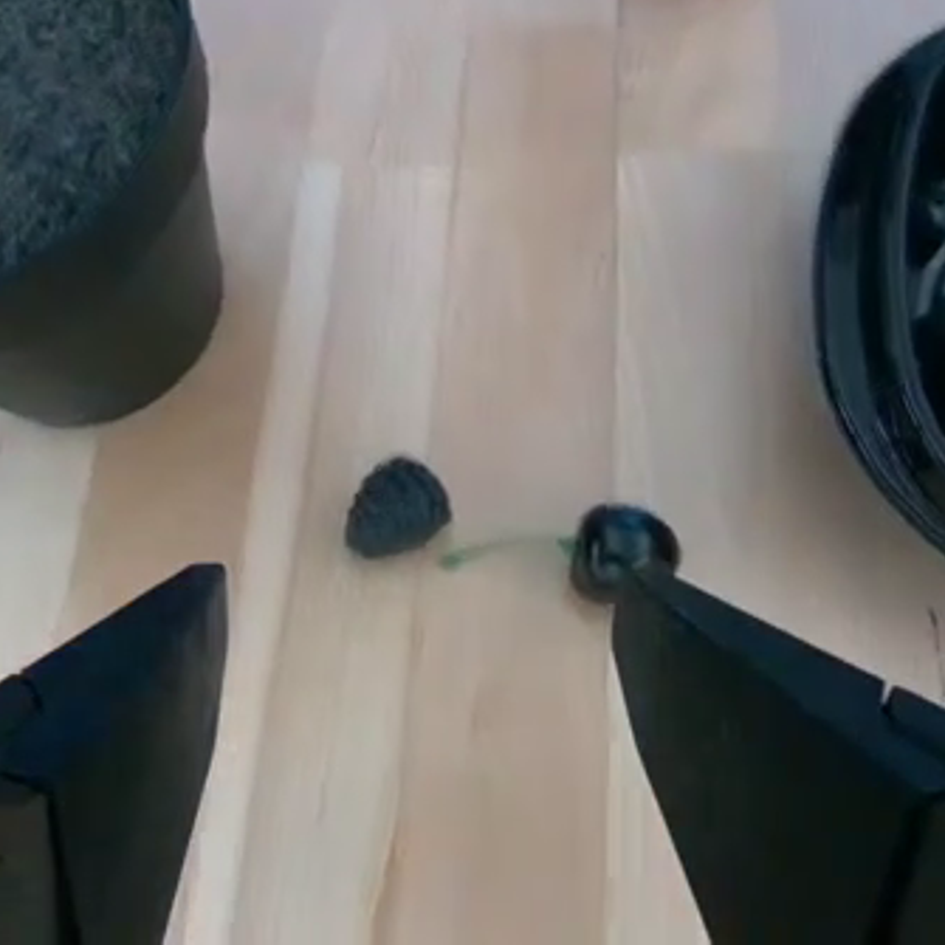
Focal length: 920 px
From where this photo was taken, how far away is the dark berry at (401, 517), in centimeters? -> ~22.2 cm
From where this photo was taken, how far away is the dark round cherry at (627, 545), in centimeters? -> ~20.7 cm
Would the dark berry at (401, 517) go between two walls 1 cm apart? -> no
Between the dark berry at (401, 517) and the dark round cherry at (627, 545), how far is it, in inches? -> ~2.1 in
